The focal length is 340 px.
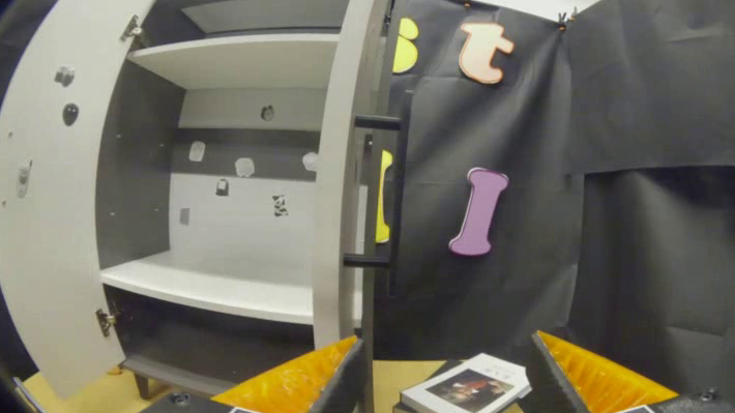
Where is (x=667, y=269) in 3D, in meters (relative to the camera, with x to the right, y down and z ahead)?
(0.667, 0.168, 0.511)

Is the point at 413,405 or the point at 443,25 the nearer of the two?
the point at 413,405

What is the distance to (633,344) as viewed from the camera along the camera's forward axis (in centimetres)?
56.4

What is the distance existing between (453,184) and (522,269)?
364 millimetres

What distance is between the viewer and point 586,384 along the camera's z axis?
81 mm

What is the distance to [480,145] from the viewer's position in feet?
2.97

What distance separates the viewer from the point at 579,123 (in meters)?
0.83

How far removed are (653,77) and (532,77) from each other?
42.7 cm

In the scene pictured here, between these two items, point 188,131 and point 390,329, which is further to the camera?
point 390,329

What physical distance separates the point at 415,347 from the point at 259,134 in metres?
0.80

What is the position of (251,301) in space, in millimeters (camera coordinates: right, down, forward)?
(-207, 180, 527)

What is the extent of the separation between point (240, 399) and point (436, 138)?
2.946ft

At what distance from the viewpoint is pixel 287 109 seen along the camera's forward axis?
70.4cm

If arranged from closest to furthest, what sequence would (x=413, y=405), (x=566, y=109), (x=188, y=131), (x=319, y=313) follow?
(x=319, y=313) < (x=413, y=405) < (x=188, y=131) < (x=566, y=109)

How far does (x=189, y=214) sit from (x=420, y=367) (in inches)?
28.18

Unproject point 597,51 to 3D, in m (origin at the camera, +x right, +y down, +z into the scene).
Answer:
(0.670, -0.559, 0.729)

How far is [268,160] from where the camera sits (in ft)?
2.33

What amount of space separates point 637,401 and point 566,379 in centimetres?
3.0

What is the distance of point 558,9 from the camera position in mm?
927

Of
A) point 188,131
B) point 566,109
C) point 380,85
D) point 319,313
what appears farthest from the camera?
point 566,109

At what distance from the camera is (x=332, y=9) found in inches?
22.21

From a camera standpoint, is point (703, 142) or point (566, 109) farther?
point (566, 109)

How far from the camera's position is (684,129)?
443 millimetres
